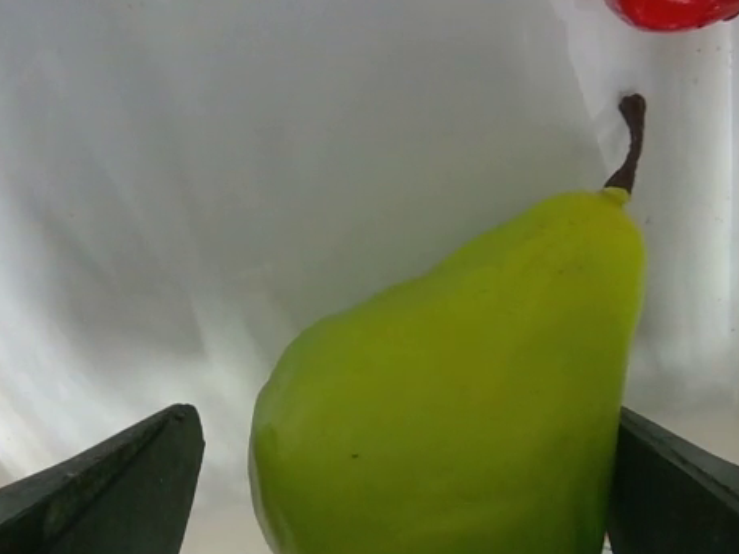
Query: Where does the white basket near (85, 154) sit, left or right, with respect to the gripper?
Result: Left
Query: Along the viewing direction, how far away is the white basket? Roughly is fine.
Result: 5 inches
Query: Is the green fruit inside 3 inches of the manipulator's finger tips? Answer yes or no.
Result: Yes
